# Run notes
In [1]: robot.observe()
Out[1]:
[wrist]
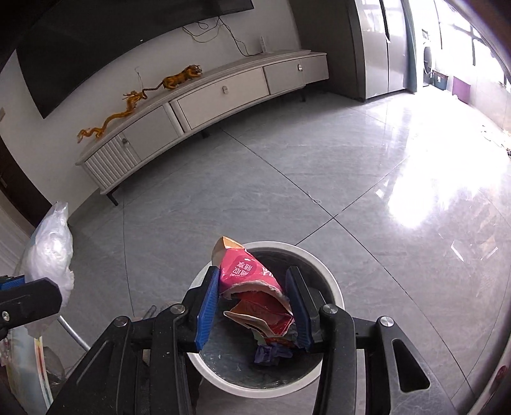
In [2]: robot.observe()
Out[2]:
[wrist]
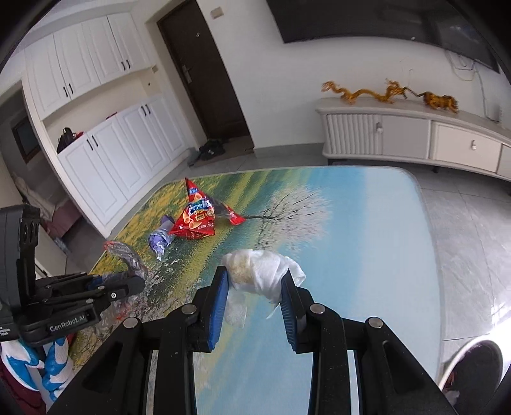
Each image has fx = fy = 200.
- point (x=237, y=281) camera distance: 115 millimetres
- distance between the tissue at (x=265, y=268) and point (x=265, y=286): 10 millimetres
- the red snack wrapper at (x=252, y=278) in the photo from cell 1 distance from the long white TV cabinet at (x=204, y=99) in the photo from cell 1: 1137 millimetres
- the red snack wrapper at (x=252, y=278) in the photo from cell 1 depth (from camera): 110 millimetres
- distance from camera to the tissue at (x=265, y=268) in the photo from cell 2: 111 millimetres
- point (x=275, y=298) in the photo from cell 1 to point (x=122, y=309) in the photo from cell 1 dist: 785 millimetres
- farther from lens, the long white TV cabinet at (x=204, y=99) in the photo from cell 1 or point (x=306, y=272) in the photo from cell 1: the long white TV cabinet at (x=204, y=99) in the photo from cell 1
